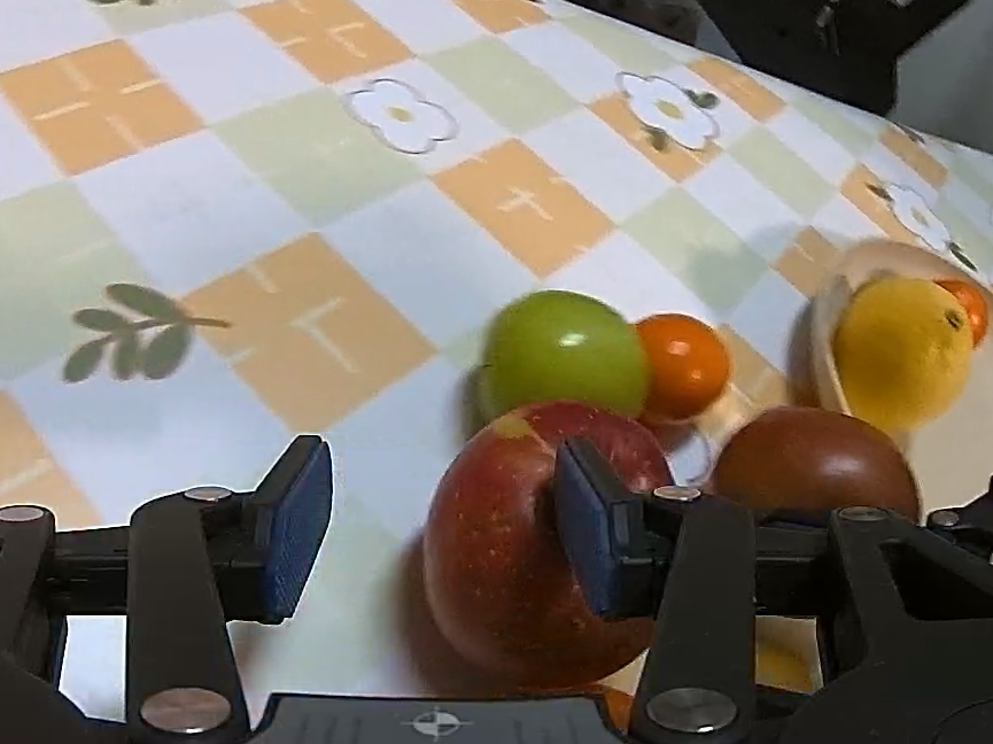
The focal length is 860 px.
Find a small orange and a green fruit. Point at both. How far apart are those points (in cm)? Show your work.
Small orange: pixel (688, 362), depth ≈ 25.1 cm
Green fruit: pixel (555, 347), depth ≈ 22.0 cm
Gap in the image plane ≈ 4.6 cm
Depth gap = 25.1 − 22.0 = 3.1 cm
Total distance = √(gap in the image plane² + depth gap²) = √(4.6² + 3.1²) = 5.5 cm
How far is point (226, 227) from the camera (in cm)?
25.7
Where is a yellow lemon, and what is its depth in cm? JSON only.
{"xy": [905, 331], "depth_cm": 26.5}
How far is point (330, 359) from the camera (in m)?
0.240
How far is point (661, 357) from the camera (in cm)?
25.0
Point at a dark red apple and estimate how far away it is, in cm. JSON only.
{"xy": [503, 590], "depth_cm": 14.7}
